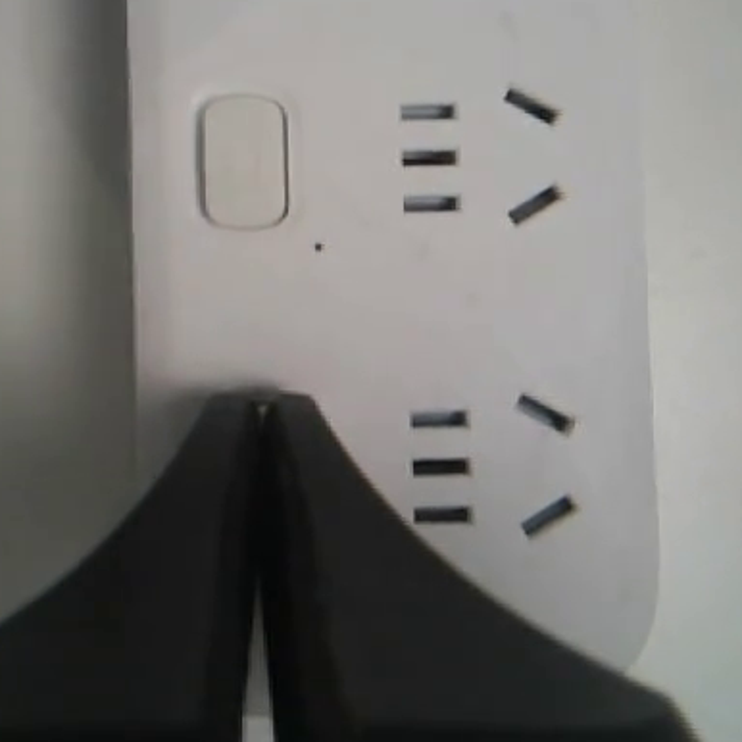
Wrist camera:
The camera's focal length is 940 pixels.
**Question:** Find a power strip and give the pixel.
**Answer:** (402,296)

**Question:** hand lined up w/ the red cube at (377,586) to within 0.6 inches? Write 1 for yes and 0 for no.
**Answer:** not visible

